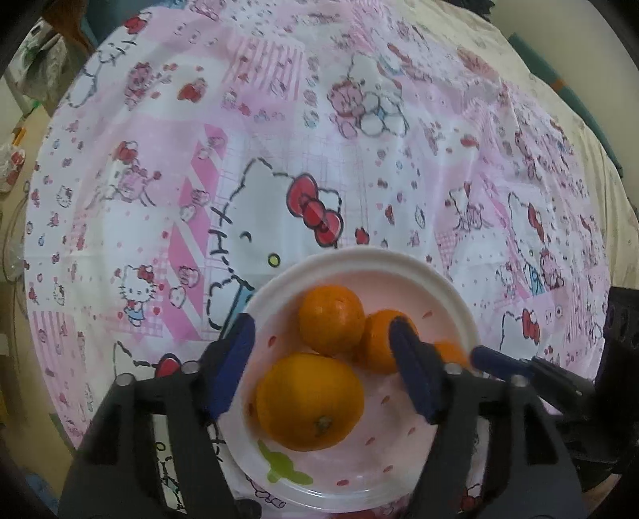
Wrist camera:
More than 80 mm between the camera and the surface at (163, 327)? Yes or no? yes
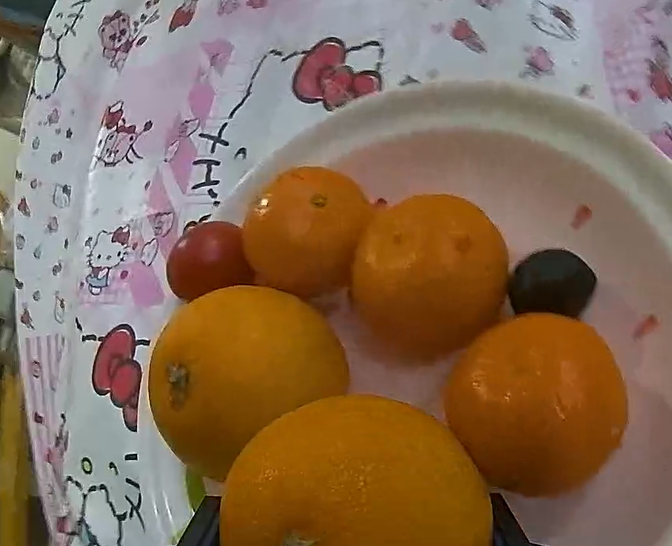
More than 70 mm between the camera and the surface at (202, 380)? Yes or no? yes
